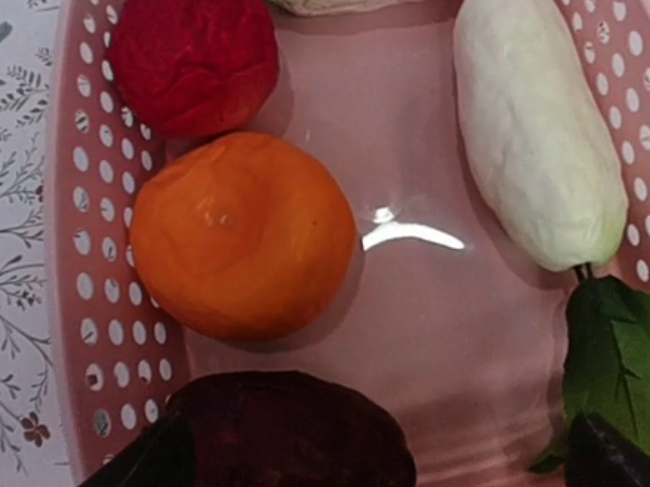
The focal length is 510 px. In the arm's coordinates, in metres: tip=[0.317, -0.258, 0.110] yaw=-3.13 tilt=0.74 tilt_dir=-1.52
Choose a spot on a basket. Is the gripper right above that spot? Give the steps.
Basket: at (450, 335)
Going straight down, the gripper lands at: (391, 392)
Error right in the image ≈ 0.024 m
Error up in the image ≈ 0.023 m
Image right, in the arm's axes = (cos(yaw), sin(yaw)) = (cos(-3.13), sin(-3.13)) = (-1.000, -0.012)
Image up, in the arm's axes = (-sin(yaw), cos(yaw)) = (0.012, -1.000)
Move = error right × image right + error up × image up = 0.024 × (-1.000, -0.012) + 0.023 × (0.012, -1.000) = (-0.024, -0.023) m
Target = tip + move = (0.317, -0.258) + (-0.024, -0.023) = (0.293, -0.281) m
Distance to move = √((-0.024)² + (-0.023)²) = 0.033 m
Lined up (within 0.02 m)? 0.033 ≥ 0.02, so no
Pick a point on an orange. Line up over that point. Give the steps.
Orange: at (243, 233)
Going straight down, the gripper lands at: (391, 392)
Error right in the image ≈ -0.045 m
Error up in the image ≈ 0.055 m
Image right, in the arm's axes = (cos(yaw), sin(yaw)) = (cos(-3.13), sin(-3.13)) = (-1.000, -0.012)
Image up, in the arm's axes = (-sin(yaw), cos(yaw)) = (0.012, -1.000)
Move = error right × image right + error up × image up = -0.045 × (-1.000, -0.012) + 0.055 × (0.012, -1.000) = (0.046, -0.054) m
Target = tip + move = (0.317, -0.258) + (0.046, -0.054) = (0.363, -0.312) m
Distance to move = √(0.046² + (-0.054)²) = 0.071 m
Lined up already (within 0.02 m)? 0.071 ≥ 0.02, so no
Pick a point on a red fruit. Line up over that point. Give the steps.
Red fruit: at (194, 46)
Going straight down, the gripper lands at: (391, 392)
Error right in the image ≈ -0.067 m
Error up in the image ≈ 0.119 m
Image right, in the arm's axes = (cos(yaw), sin(yaw)) = (cos(-3.13), sin(-3.13)) = (-1.000, -0.012)
Image up, in the arm's axes = (-sin(yaw), cos(yaw)) = (0.012, -1.000)
Move = error right × image right + error up × image up = -0.067 × (-1.000, -0.012) + 0.119 × (0.012, -1.000) = (0.068, -0.118) m
Target = tip + move = (0.317, -0.258) + (0.068, -0.118) = (0.385, -0.376) m
Distance to move = √(0.068² + (-0.118)²) = 0.136 m
Lined up already (within 0.02 m)? 0.136 ≥ 0.02, so no
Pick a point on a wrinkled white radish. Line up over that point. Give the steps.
Wrinkled white radish: at (539, 150)
Going straight down, the gripper lands at: (391, 392)
Error right in the image ≈ 0.052 m
Error up in the image ≈ 0.082 m
Image right, in the arm's axes = (cos(yaw), sin(yaw)) = (cos(-3.13), sin(-3.13)) = (-1.000, -0.012)
Image up, in the arm's axes = (-sin(yaw), cos(yaw)) = (0.012, -1.000)
Move = error right × image right + error up × image up = 0.052 × (-1.000, -0.012) + 0.082 × (0.012, -1.000) = (-0.051, -0.083) m
Target = tip + move = (0.317, -0.258) + (-0.051, -0.083) = (0.266, -0.341) m
Distance to move = √((-0.051)² + (-0.083)²) = 0.097 m
Lined up already (within 0.02 m)? 0.097 ≥ 0.02, so no
